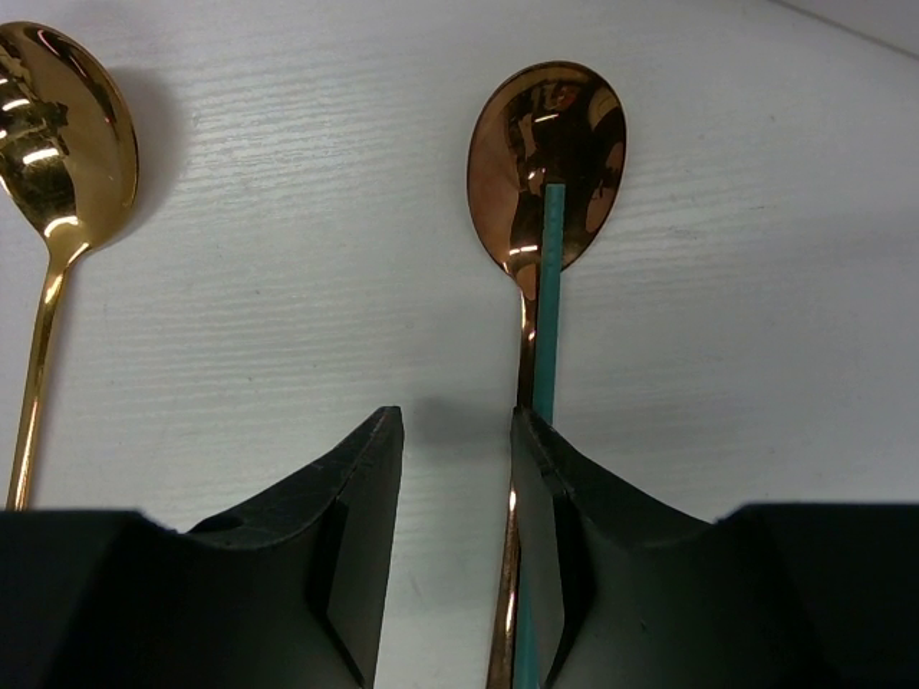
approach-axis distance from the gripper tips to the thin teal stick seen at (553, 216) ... 39 mm
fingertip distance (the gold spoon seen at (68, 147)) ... 113 mm
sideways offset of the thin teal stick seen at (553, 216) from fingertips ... Right by 25 mm
